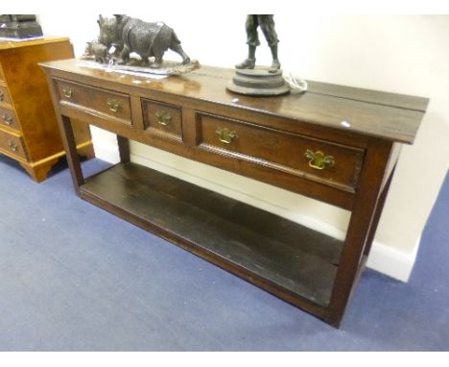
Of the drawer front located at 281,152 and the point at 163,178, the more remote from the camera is the point at 163,178.
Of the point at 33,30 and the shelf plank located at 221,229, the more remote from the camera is the point at 33,30.
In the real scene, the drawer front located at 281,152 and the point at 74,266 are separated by 1.2 m, point to point.
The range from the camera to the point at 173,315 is 1.8 m.
